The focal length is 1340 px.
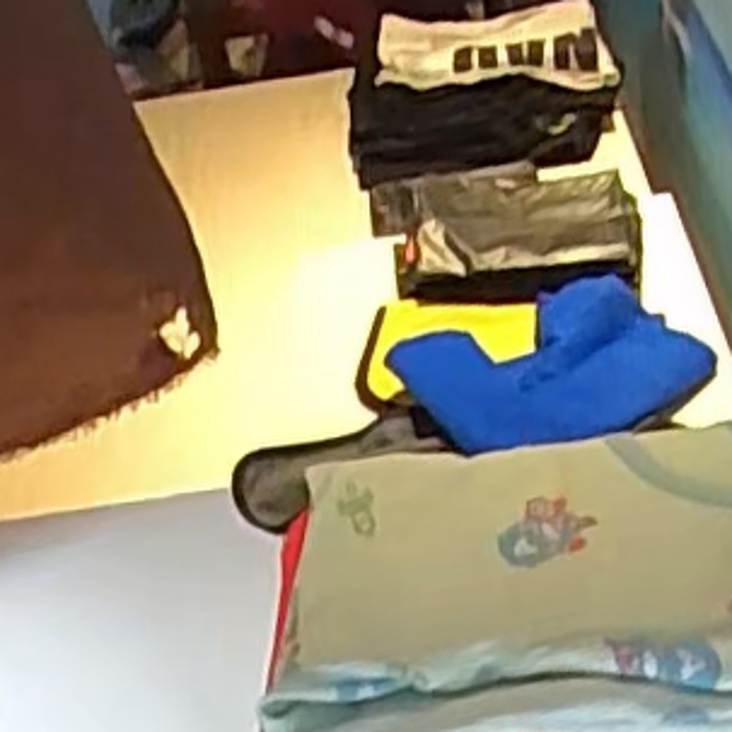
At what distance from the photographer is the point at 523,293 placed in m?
0.844

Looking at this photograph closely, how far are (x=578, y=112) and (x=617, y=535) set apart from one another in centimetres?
56.4

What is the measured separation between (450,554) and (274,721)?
10.4cm

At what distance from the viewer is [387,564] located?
52.9 cm

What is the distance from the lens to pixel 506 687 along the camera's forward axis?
44.7 centimetres

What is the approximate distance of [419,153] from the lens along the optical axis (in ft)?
3.365

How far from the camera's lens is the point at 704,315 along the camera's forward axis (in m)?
0.954

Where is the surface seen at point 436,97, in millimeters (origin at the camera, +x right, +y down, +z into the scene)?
(52, -199, 1003)

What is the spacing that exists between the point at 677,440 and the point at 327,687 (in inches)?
7.08

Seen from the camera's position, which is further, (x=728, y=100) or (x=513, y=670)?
(x=728, y=100)

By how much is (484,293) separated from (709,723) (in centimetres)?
46.6

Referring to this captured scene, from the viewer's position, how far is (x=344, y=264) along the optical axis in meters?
0.909

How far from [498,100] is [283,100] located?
7.93 inches

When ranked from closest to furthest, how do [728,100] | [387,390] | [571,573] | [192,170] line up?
[571,573]
[387,390]
[728,100]
[192,170]

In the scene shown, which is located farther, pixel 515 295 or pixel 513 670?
pixel 515 295

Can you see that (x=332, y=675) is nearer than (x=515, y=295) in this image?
Yes

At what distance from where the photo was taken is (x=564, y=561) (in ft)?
1.641

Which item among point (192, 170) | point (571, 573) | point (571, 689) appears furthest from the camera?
point (192, 170)

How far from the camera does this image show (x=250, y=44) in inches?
51.45

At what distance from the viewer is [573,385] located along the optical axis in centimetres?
79.0

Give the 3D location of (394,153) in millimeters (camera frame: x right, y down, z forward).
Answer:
(22, -162, 1030)

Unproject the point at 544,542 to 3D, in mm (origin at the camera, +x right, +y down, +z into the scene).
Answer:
(69, 68, 513)

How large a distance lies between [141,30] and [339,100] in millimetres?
331
